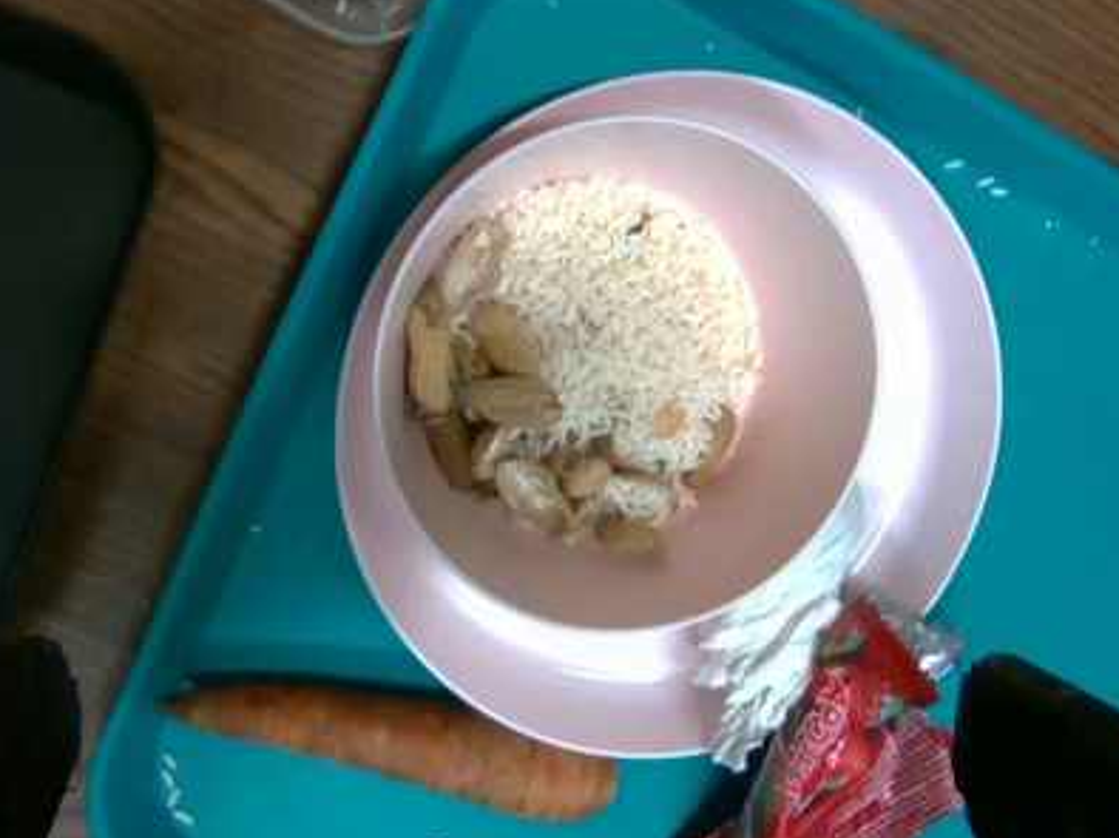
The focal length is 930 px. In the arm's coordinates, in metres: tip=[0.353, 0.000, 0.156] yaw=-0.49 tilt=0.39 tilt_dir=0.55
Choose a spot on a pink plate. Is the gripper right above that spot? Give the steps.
Pink plate: at (589, 688)
Where the gripper would land: (408, 442)
Offset right in the picture ~ 0.054 m
Offset up in the picture ~ -0.081 m
Picture right, in the arm's axes = (cos(yaw), sin(yaw)) = (cos(-0.49), sin(-0.49)) = (0.882, -0.471)
Picture up, in the arm's axes = (-sin(yaw), cos(yaw)) = (0.471, 0.882)
Move = offset right * picture right + offset up * picture up = 0.054 * (0.882, -0.471) + (-0.081) * (0.471, 0.882) = (0.009, -0.097) m
Target = tip + move = (0.353, 0.000) + (0.009, -0.097) = (0.362, -0.097) m
Length of the move = sqrt(0.009**2 + (-0.097)**2) = 0.097 m
Lined up (within 0.02 m)? 0.097 >= 0.02, so no
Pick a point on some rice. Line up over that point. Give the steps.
Rice: at (620, 279)
Where the gripper would land: (408, 442)
Offset right in the picture ~ 0.057 m
Offset up in the picture ~ 0.037 m
Picture right, in the arm's axes = (cos(yaw), sin(yaw)) = (cos(-0.49), sin(-0.49)) = (0.882, -0.471)
Picture up, in the arm's axes = (-sin(yaw), cos(yaw)) = (0.471, 0.882)
Move = offset right * picture right + offset up * picture up = 0.057 * (0.882, -0.471) + 0.037 * (0.471, 0.882) = (0.068, 0.006) m
Target = tip + move = (0.353, 0.000) + (0.068, 0.006) = (0.421, 0.006) m
Length of the move = sqrt(0.068**2 + 0.006**2) = 0.068 m
Lined up before the move (within 0.02 m)? 0.068 >= 0.02, so no
